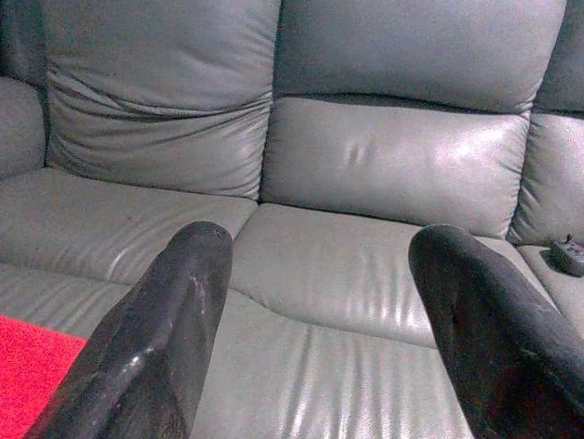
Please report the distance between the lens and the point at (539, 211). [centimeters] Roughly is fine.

Maybe 74 centimeters.

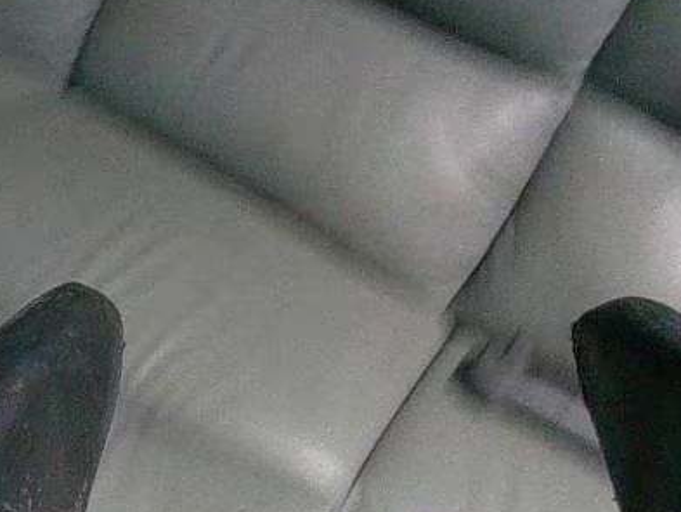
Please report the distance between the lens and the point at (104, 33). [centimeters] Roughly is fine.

Maybe 85 centimeters.

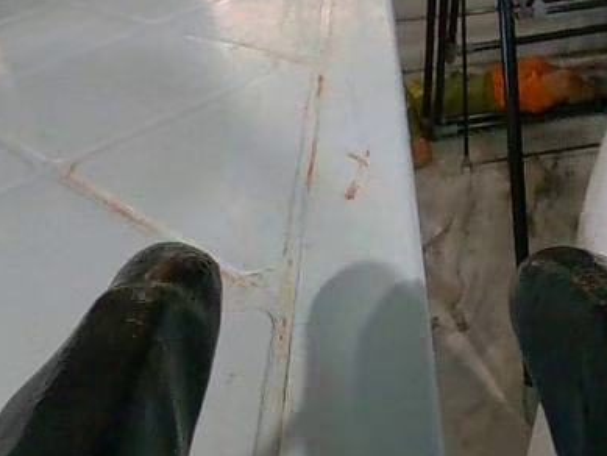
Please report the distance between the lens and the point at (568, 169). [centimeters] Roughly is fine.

Maybe 126 centimeters.

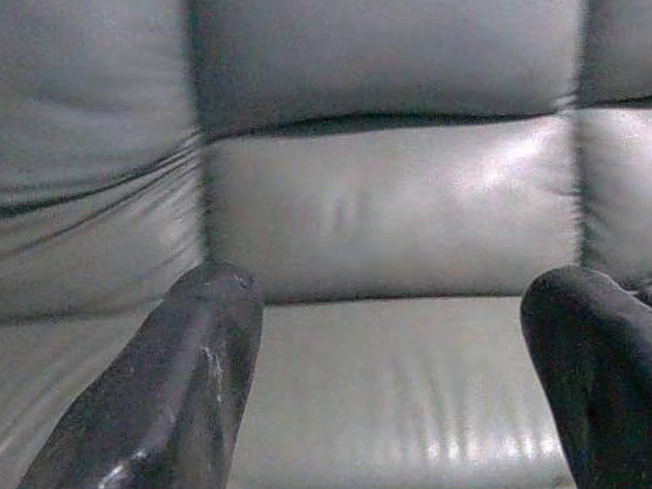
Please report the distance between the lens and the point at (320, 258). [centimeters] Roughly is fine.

Maybe 77 centimeters.

